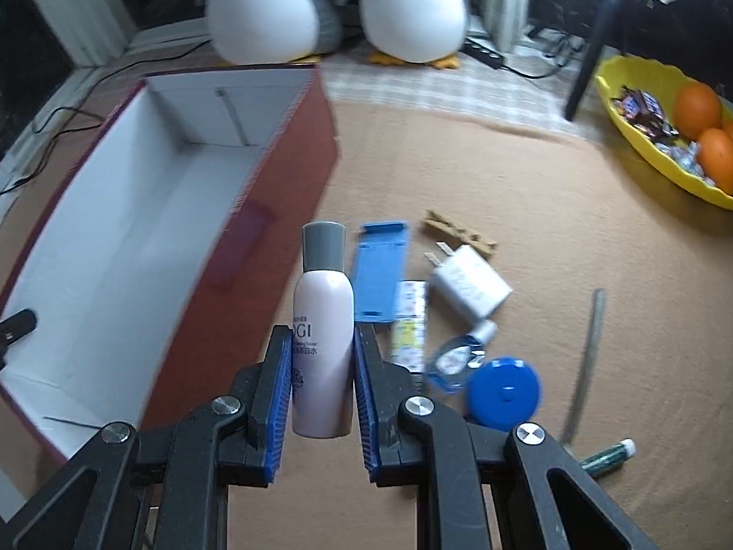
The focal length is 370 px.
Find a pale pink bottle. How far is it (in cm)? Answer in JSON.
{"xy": [323, 334], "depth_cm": 10.7}
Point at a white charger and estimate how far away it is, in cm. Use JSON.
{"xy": [470, 289], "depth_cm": 22.6}
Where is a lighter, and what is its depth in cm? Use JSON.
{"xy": [409, 322], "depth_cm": 23.6}
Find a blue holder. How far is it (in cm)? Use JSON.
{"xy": [379, 272], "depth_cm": 25.9}
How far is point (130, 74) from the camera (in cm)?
53.5
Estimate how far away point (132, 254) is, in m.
0.320
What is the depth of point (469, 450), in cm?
6.0
